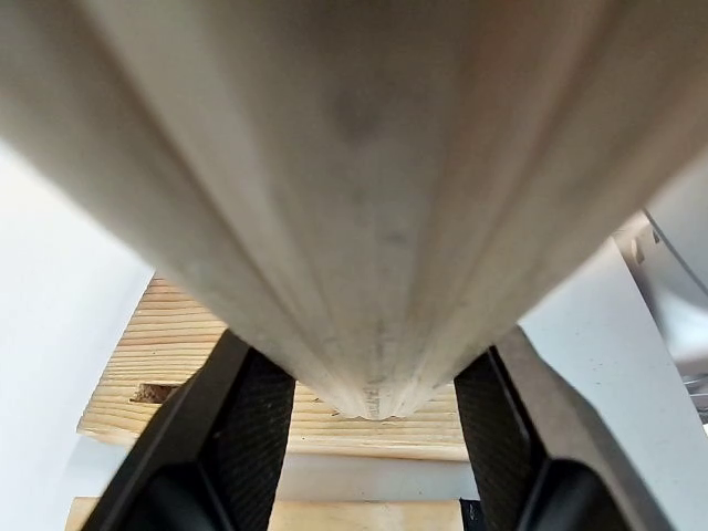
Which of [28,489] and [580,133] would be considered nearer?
[580,133]

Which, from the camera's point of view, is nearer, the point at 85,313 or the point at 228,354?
the point at 228,354

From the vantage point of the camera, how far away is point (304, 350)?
0.214 ft

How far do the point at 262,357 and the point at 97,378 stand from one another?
9.07 inches

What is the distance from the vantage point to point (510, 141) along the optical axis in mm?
35

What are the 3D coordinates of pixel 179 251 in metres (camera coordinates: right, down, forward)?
(-0.026, -0.005, 0.046)

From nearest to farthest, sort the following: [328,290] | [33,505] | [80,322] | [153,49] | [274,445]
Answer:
[153,49], [328,290], [274,445], [33,505], [80,322]

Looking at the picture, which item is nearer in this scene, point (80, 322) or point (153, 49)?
point (153, 49)

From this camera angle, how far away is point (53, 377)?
23.1 cm

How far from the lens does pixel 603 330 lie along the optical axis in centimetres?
20.8

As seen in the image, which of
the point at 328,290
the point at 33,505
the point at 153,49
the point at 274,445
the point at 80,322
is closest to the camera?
the point at 153,49

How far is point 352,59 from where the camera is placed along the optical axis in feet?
0.097

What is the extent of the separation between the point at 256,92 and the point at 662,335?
26.4 centimetres

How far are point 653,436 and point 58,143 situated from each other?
0.246 meters

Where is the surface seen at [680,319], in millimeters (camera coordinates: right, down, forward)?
(199, 20, 210)

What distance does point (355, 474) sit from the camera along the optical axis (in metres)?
0.176

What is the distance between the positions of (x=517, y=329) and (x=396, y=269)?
0.133 ft

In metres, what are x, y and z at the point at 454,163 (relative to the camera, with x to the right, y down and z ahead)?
(0.010, -0.013, 0.036)

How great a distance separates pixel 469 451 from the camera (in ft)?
0.258

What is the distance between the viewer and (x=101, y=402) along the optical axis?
0.193 meters

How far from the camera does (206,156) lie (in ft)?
0.118

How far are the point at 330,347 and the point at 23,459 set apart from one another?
263 mm

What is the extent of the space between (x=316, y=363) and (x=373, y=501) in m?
0.133
